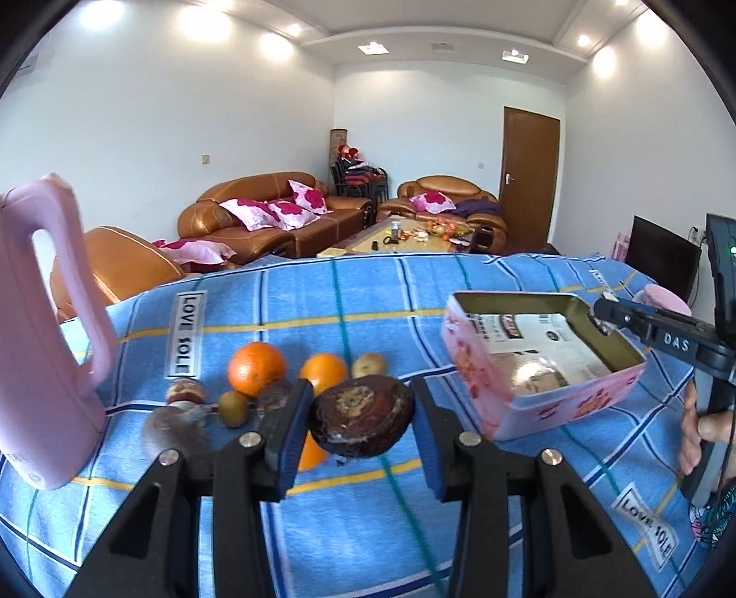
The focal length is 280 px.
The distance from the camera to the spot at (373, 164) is 382.4 centimetres.
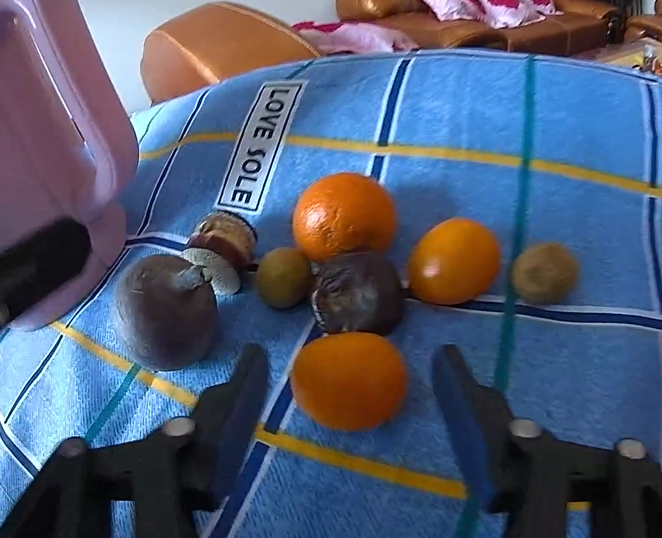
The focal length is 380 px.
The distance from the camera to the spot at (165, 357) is 13.5 centimetres.
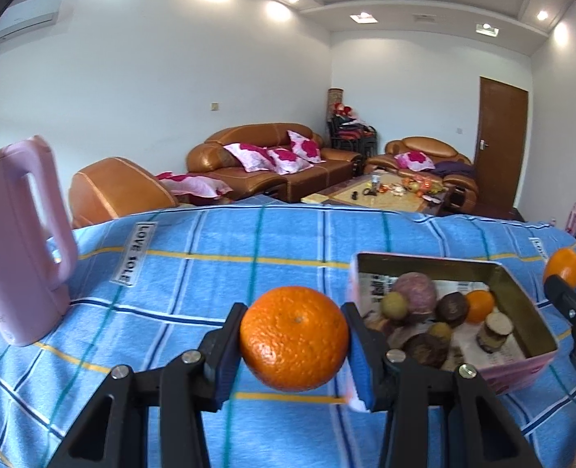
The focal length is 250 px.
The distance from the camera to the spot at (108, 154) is 158.4 centimetres.
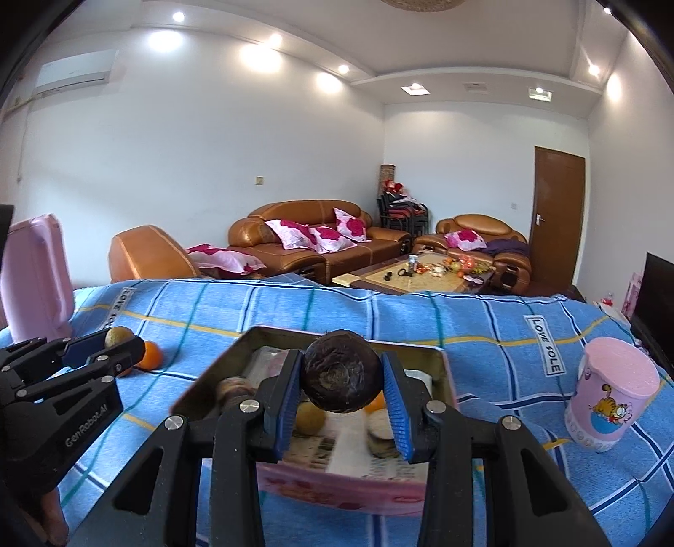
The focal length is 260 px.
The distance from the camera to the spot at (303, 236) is 220.1 centimetres.
